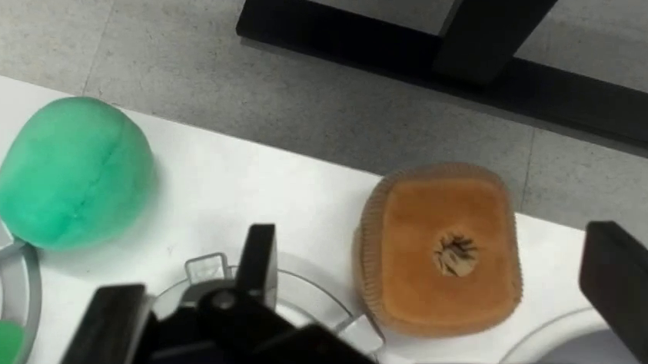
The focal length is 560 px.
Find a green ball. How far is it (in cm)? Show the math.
Position in the image: (74, 183)
Opposite edges: (36, 246), (118, 109)
Span in the image = sqrt((118 - 36)^2 + (246 - 109)^2) = 160 px
Real span: about 6.8 cm
Distance = focal length * real span / span in the image = 560 * 6.8 / 160 = 23.8 cm
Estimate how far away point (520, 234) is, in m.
0.290
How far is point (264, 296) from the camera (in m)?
0.126
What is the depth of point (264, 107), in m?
0.795
